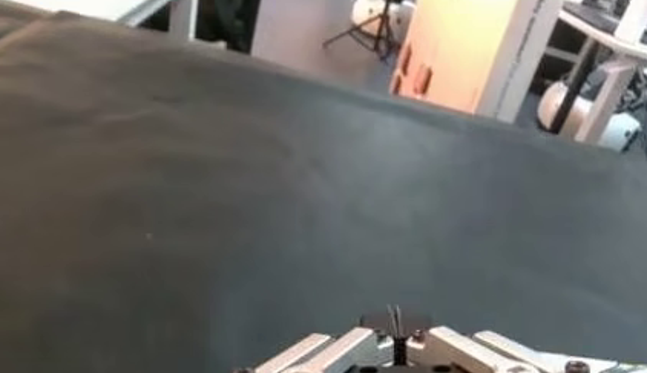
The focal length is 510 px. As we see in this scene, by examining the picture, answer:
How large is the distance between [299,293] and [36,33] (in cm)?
33.8

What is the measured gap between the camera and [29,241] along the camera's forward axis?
0.248 metres

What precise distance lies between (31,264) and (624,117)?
3092 millimetres

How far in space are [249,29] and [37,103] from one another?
5.205 feet

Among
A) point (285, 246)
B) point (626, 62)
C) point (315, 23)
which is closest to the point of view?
point (285, 246)

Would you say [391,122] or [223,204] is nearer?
[223,204]

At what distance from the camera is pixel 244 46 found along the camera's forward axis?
6.156 ft

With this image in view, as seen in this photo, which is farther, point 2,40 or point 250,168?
point 2,40

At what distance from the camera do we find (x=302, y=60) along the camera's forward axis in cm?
293.2

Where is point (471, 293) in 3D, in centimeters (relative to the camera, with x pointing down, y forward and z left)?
(6.3, 28.6, -8.7)

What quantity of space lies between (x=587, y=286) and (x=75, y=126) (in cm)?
34.9

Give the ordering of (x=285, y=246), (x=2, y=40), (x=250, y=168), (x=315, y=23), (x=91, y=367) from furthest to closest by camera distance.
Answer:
(x=315, y=23) > (x=2, y=40) > (x=250, y=168) > (x=285, y=246) > (x=91, y=367)

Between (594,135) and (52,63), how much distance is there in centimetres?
149.9

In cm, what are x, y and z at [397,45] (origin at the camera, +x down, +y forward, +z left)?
(-100.9, 360.3, -54.0)

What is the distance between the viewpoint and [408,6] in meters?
3.549

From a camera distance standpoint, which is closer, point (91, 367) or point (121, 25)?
point (91, 367)

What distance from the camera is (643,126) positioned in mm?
3393

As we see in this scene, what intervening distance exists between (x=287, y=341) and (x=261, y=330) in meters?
0.013

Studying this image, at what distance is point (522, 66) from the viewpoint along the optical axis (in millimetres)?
1129

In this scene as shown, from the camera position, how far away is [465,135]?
47.7 cm

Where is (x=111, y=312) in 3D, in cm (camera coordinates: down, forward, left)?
(5.4, 22.4, 9.0)

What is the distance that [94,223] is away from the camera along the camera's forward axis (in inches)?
10.54

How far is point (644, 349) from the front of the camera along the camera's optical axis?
0.907 ft
